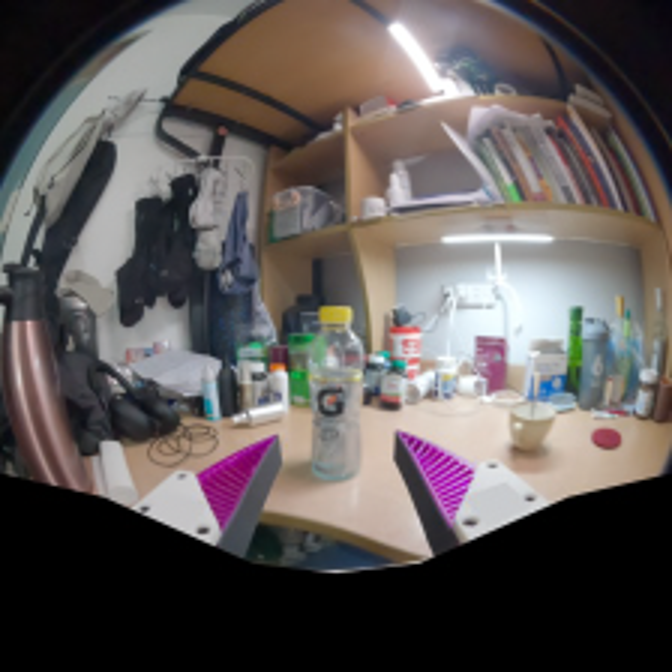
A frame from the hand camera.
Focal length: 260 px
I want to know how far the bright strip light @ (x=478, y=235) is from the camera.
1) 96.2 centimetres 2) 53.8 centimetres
2
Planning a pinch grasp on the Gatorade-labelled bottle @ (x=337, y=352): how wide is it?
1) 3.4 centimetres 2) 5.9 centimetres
2
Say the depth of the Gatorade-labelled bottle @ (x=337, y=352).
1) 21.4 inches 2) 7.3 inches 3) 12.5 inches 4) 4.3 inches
3
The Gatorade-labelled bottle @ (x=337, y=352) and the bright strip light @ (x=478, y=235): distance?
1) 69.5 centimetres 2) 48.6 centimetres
2
